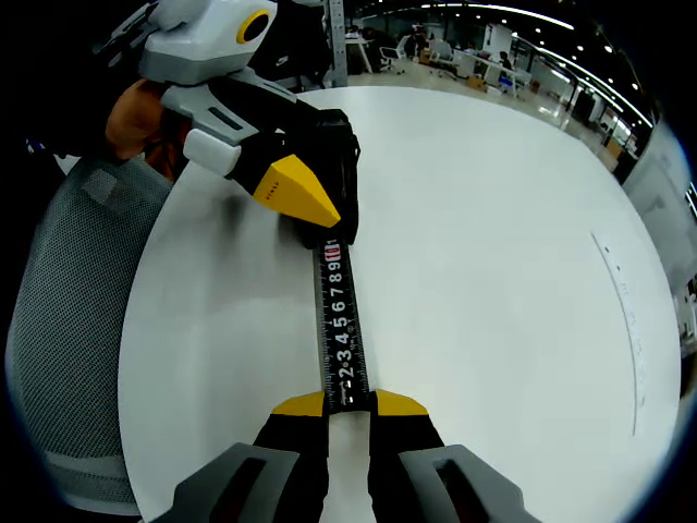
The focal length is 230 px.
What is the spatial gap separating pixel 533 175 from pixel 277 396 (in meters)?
0.386

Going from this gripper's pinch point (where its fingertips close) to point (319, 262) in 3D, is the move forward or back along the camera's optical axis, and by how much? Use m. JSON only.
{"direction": "forward", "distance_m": 0.023}

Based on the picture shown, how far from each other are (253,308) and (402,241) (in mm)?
122

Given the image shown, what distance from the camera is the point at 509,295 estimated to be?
0.494ft

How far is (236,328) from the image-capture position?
0.145 meters

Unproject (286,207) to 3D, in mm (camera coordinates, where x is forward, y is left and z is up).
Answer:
(126, 38, 41)

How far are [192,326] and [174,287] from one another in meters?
0.048

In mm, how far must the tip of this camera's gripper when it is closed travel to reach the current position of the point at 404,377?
28

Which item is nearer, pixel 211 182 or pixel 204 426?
pixel 204 426

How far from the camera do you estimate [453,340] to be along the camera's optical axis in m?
0.138

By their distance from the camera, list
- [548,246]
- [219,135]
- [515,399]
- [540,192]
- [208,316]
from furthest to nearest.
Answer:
[540,192] > [548,246] > [208,316] > [515,399] > [219,135]

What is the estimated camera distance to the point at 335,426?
0.116m

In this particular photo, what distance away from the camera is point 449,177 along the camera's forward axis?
0.211 metres

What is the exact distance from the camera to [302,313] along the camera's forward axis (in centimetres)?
15.0

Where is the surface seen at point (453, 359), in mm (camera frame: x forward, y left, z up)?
(132, -66, -52)

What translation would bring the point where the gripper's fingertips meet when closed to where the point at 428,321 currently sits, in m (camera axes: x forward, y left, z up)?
(0.019, -0.046, 0.033)

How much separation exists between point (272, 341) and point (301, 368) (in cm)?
2.6

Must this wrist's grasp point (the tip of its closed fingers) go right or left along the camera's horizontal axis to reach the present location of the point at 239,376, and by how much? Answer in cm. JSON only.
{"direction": "left", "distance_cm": 7.9}

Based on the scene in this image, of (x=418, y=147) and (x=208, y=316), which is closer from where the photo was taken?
(x=208, y=316)

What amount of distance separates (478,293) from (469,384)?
0.066 m

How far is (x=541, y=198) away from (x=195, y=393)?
0.406 meters

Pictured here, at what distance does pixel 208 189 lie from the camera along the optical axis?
0.221 meters

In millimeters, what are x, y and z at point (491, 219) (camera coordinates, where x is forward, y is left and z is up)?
(185, -133, 55)

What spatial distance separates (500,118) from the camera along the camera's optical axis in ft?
1.071

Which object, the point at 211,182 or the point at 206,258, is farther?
the point at 211,182

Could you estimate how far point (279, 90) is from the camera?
0.147m

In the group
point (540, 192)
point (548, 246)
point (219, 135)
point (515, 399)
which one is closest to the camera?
point (219, 135)
